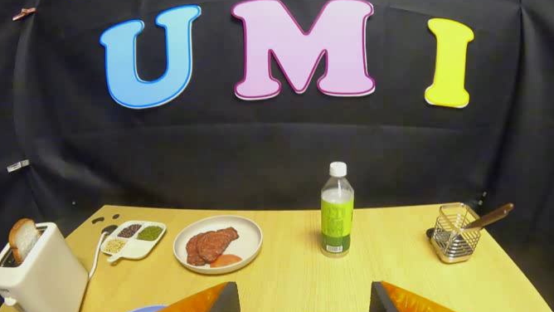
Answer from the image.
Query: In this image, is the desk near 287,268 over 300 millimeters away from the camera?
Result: Yes
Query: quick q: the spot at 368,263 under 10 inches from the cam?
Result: No
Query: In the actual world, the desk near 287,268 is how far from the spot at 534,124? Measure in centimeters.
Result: Around 88.1 centimeters
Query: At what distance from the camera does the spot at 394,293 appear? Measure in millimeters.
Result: Around 110 millimeters
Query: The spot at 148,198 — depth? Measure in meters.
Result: Around 0.816 meters
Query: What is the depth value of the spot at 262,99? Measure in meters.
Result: Around 0.699 meters
